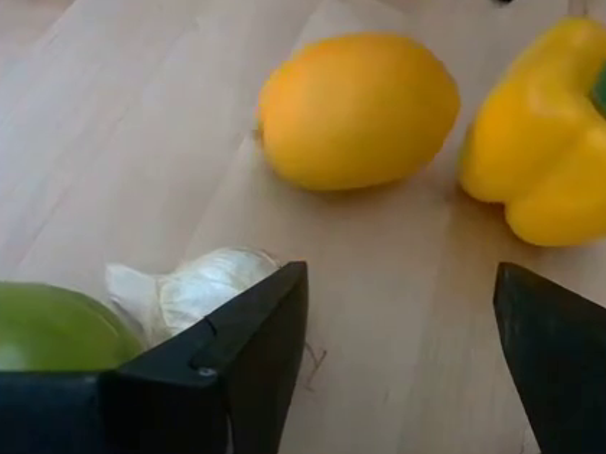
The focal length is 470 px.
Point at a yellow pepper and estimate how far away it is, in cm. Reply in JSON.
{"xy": [589, 124], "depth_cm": 15.0}
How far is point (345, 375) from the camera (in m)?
0.16
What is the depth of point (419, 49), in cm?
16.7
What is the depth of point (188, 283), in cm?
12.8
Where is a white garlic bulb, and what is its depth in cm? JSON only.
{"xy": [199, 284], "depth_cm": 12.6}
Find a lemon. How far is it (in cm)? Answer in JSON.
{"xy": [358, 107], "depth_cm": 15.5}
